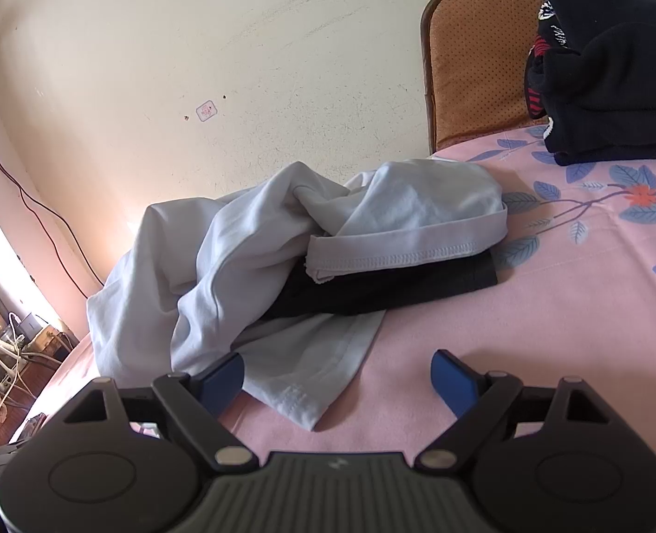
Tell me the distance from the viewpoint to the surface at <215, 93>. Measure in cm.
44.5 cm
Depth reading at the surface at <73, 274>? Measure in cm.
70.7 cm
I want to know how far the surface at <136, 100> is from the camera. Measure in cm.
47.6 cm
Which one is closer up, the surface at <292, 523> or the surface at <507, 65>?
The surface at <292, 523>
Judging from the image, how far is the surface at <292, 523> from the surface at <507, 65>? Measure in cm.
43.9 cm
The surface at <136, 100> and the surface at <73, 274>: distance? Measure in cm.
49.6 cm
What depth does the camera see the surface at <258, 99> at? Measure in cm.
43.7 cm
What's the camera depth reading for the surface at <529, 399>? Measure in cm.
7.5 cm
